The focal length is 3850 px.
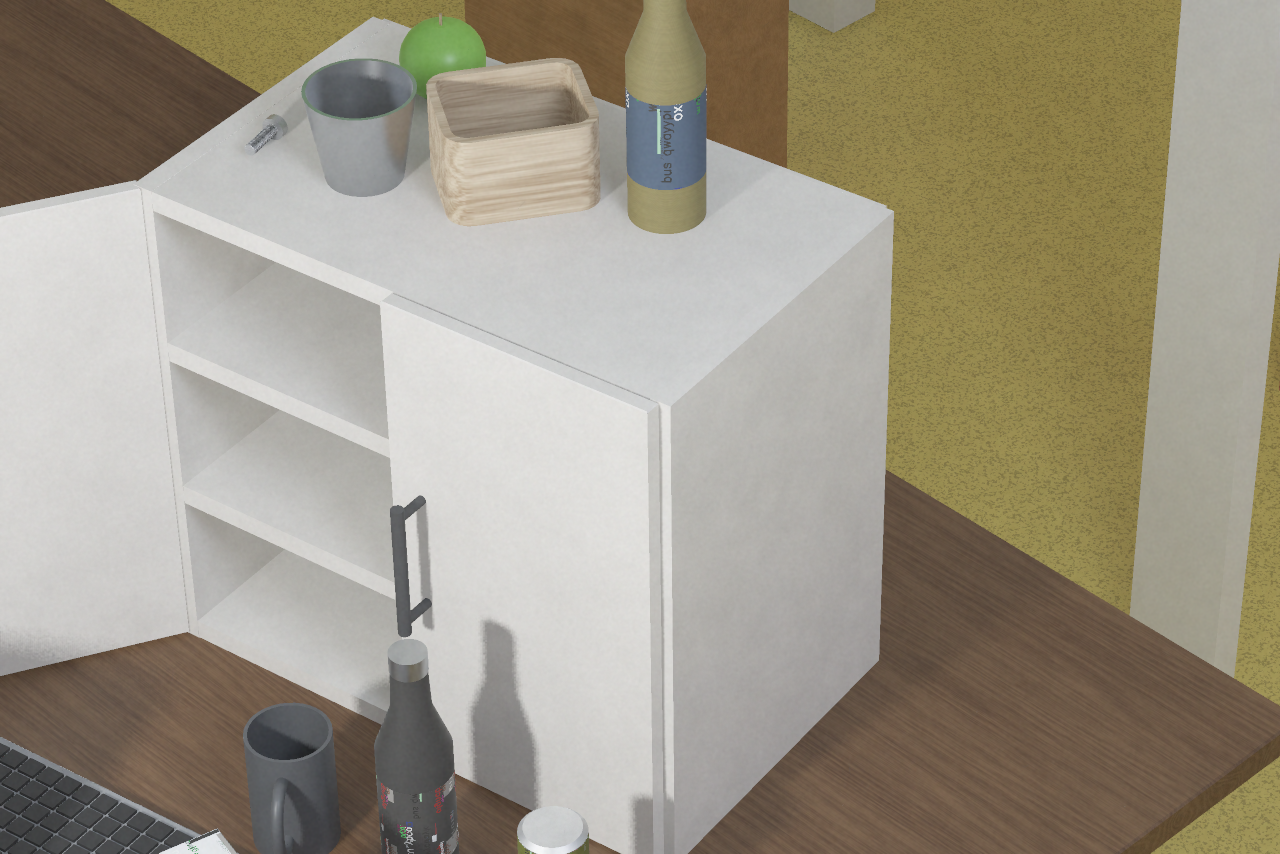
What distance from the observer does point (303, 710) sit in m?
3.006

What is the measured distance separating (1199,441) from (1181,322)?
0.436ft

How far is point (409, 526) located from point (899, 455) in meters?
1.527

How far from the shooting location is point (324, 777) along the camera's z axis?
9.778 feet

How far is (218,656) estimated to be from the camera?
321.6 cm

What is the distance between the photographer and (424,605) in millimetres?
2991

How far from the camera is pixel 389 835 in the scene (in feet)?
9.675

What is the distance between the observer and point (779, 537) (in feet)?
9.713

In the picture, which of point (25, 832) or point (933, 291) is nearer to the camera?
point (25, 832)

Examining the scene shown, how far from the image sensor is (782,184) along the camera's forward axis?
116.52 inches

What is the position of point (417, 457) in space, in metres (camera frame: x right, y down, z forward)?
(-0.168, 0.023, 2.913)

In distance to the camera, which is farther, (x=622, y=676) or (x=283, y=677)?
(x=283, y=677)

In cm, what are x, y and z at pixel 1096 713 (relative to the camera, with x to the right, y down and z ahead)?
(37.3, 23.4, 314.6)

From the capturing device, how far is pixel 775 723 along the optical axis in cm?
307.4

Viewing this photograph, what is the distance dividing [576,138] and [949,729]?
0.601 metres

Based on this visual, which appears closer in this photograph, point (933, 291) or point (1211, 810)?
point (1211, 810)

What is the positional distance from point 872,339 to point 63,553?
69.3 cm

